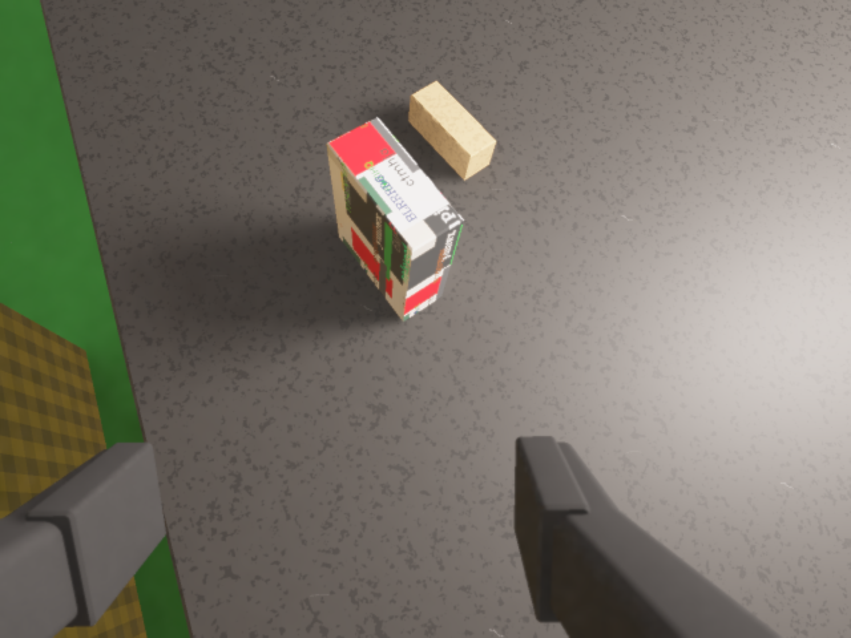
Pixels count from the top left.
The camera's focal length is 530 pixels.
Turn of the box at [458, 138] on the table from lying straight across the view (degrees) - 51 degrees
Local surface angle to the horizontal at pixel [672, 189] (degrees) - 0 degrees
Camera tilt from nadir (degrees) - 21 degrees
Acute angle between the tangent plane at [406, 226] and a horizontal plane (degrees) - 1 degree
